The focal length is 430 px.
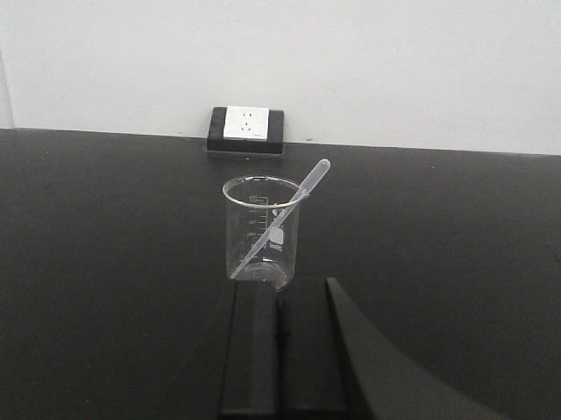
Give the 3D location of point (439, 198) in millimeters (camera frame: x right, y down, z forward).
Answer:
(246, 0, 673)

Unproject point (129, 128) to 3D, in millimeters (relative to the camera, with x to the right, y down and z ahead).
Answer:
(-326, -151, 928)

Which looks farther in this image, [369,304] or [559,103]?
[559,103]

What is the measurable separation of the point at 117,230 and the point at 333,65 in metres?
0.56

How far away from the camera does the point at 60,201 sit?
1.936 feet

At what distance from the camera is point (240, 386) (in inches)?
2.99

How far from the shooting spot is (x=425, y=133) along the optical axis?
0.93m

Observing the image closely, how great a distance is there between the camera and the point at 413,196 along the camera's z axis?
675 millimetres

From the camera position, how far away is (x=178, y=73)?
88.2cm

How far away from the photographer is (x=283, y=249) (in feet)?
1.32

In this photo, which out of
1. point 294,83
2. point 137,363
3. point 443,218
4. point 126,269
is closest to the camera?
point 137,363

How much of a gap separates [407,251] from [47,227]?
42.9cm

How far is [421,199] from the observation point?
66.9 cm

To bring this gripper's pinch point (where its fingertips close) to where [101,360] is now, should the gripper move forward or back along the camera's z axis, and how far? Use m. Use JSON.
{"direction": "forward", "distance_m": 0.208}

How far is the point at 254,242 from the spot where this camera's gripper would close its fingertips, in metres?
0.27

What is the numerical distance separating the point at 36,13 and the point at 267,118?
1.617 feet

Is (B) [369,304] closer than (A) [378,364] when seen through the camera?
No

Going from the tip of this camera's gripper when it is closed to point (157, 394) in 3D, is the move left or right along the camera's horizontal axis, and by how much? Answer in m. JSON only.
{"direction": "left", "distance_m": 0.086}

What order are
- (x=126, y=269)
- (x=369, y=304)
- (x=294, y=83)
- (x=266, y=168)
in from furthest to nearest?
1. (x=294, y=83)
2. (x=266, y=168)
3. (x=126, y=269)
4. (x=369, y=304)

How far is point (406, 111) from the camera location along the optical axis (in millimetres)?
909

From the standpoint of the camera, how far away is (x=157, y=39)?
0.86 metres

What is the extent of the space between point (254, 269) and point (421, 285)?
0.18 m

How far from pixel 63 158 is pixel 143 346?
1.725 feet

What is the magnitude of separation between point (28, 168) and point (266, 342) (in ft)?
2.44

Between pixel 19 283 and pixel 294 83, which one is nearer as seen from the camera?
pixel 19 283

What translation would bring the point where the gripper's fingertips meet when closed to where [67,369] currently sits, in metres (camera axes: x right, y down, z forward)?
(-0.157, 0.096, 0.199)

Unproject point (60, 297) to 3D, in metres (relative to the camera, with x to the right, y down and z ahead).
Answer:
(-0.202, 0.091, 0.397)
